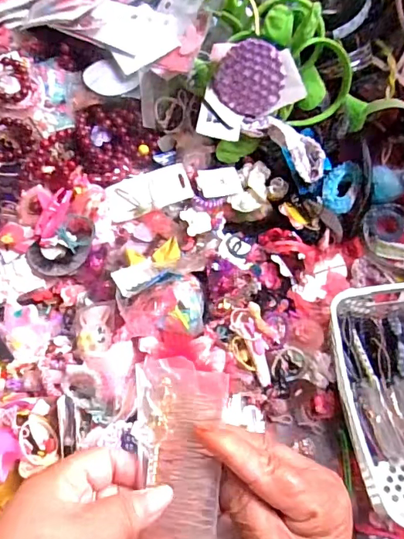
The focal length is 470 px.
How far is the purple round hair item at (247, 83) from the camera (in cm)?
66.6
